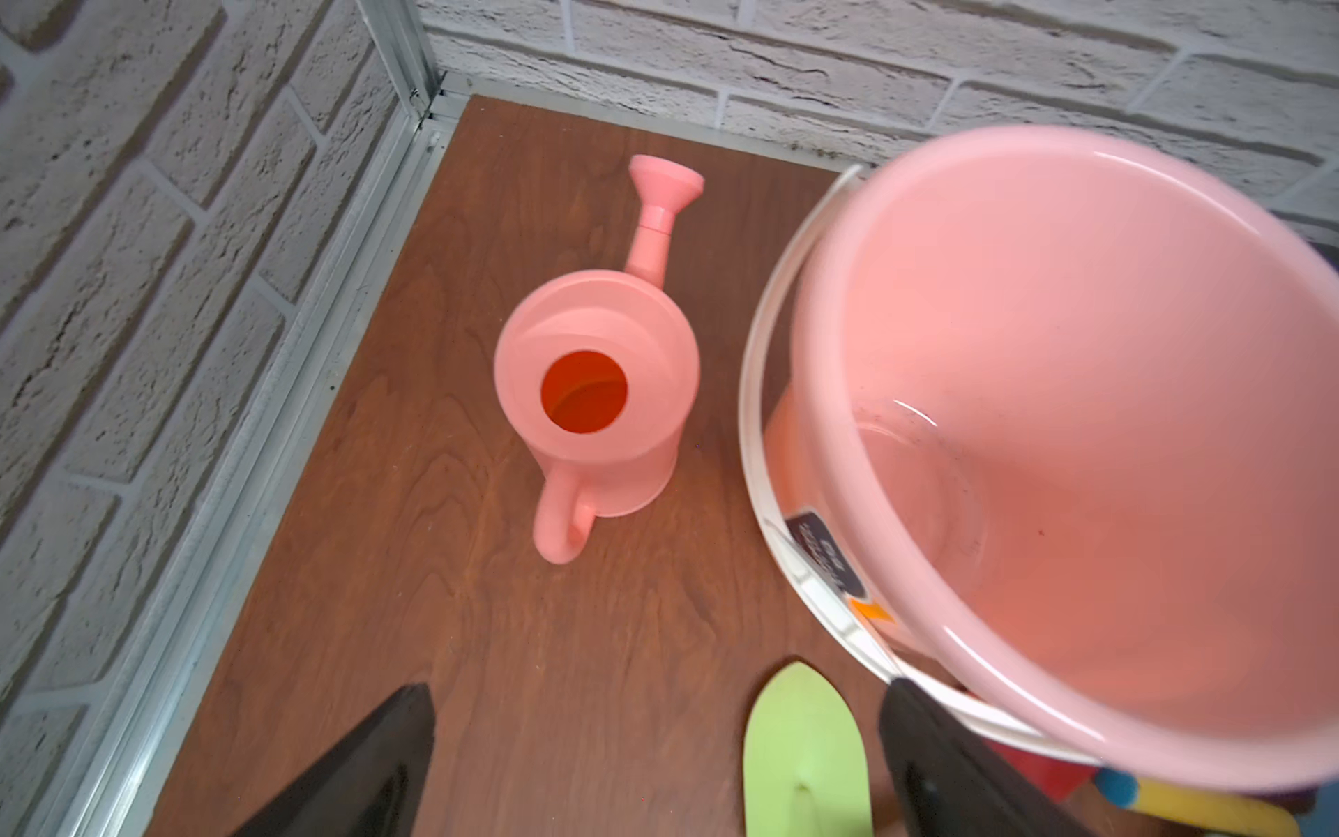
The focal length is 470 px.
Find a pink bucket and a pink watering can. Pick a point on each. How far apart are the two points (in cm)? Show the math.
Pink bucket: at (1053, 428), depth ≈ 25.1 cm
Pink watering can: at (597, 370), depth ≈ 23.7 cm
Offset across the image ≈ 24.4 cm
Depth offset = 25.1 − 23.7 = 1.4 cm
Total distance = √(offset across the image² + depth offset²) = √(24.4² + 1.4²) = 24.4 cm
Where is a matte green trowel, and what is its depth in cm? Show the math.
Location: (806, 774)
Edges: (743, 751), (863, 748)
Size in the image = √((863 − 743)² + (751 − 748)²) = 120 px
Physical size ≈ 7.2 cm
Distance = focal length × physical size ÷ size in the image = 470 × 7.2 ÷ 120 = 28.2 cm
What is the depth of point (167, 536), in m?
0.313
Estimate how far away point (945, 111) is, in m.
0.395
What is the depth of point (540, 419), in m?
0.217
